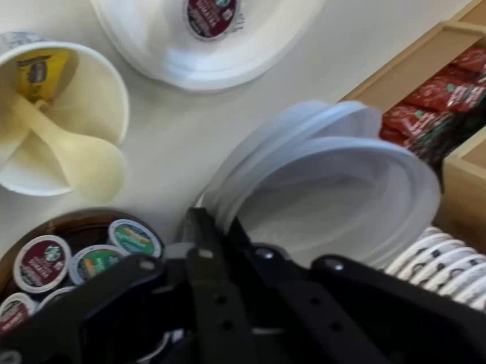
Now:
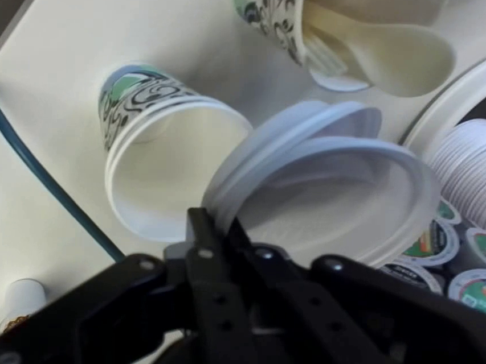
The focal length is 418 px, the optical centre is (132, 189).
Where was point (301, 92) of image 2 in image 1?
hidden
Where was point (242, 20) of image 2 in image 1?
hidden
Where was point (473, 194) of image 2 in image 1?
hidden
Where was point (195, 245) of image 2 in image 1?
on the gripper
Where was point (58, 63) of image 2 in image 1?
out of view
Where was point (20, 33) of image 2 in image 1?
out of view
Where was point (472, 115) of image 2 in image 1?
hidden
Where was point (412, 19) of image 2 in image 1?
[105, 131]
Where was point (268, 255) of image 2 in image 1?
on the gripper
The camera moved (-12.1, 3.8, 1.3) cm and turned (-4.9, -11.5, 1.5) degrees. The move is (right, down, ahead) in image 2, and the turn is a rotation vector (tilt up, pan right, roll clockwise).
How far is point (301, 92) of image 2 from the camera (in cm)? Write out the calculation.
Match in image 1: hidden, so can't triangulate
Depth by eye ≈ 36.1 cm
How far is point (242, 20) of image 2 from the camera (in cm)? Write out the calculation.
Match in image 1: hidden, so can't triangulate
Depth by eye ≈ 31.5 cm
